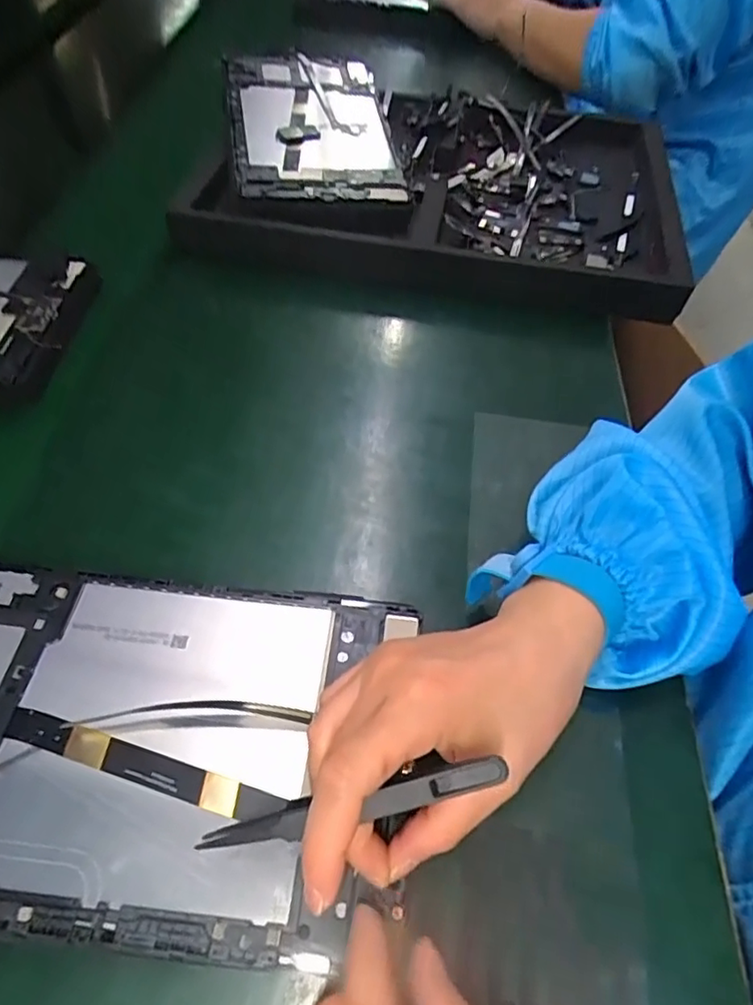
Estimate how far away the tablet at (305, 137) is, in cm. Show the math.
Opposite edges: (230, 130), (390, 130)
Real span ≈ 16.3 cm
Span in pixels = 390 - 230 = 160 px
Focal length ≈ 590 px
Depth = focal length · real span / span in pixels = 590 · 16.3 / 160 = 60.1 cm
